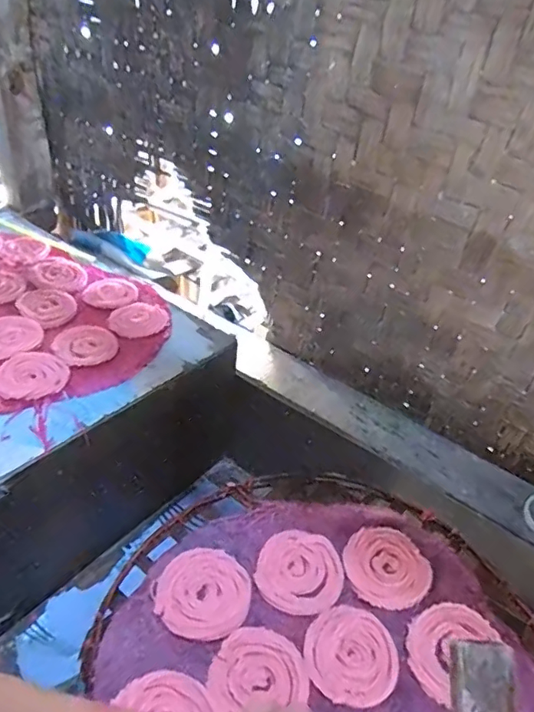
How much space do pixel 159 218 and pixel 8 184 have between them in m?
0.365

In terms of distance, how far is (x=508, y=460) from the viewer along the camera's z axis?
2.576 ft

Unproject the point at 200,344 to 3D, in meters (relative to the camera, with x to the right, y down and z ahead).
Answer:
(-0.093, -0.016, 0.722)

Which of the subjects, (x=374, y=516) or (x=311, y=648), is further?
(x=374, y=516)

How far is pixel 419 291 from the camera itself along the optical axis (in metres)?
0.740

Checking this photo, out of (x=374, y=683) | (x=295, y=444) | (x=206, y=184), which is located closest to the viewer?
(x=374, y=683)

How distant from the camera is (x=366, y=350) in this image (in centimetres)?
86.7

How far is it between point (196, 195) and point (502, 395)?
63.9 cm

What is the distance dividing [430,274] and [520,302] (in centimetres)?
12.2

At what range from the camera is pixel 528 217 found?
0.604m

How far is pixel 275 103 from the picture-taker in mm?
762

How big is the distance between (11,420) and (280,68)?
22.95 inches

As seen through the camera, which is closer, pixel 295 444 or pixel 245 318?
pixel 295 444

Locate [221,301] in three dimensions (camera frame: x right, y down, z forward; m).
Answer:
(-0.095, -0.114, 1.078)

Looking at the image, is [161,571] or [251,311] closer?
[161,571]

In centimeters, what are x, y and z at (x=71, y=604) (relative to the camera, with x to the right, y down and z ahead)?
(-24.3, 30.9, 64.3)

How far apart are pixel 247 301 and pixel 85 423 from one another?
0.583 meters

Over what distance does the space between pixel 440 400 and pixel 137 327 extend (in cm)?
48.0

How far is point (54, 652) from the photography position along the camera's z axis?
59.7 centimetres

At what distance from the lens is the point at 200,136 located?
0.898 m

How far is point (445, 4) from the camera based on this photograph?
1.835ft

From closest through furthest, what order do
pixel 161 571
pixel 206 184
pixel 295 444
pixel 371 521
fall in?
1. pixel 161 571
2. pixel 371 521
3. pixel 295 444
4. pixel 206 184

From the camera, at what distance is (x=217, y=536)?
1.661 ft
